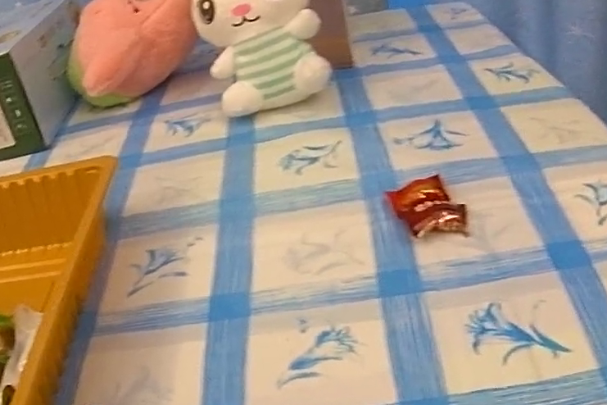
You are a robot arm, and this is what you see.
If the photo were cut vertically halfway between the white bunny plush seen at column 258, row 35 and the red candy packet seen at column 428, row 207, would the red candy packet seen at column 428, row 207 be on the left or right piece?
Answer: right
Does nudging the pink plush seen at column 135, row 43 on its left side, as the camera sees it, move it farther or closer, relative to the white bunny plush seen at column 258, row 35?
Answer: closer
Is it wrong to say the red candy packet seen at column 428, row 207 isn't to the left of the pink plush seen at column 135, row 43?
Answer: no
